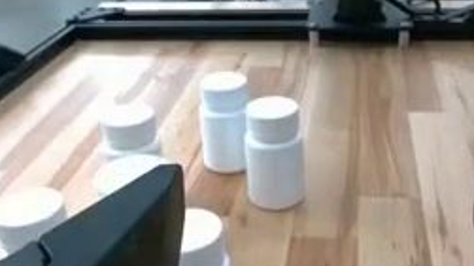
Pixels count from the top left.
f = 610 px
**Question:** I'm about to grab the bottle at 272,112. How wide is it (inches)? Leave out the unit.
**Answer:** 1.5

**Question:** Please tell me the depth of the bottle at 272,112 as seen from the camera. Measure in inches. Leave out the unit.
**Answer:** 16.1

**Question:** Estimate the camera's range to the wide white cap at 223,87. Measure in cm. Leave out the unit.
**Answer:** 45.6

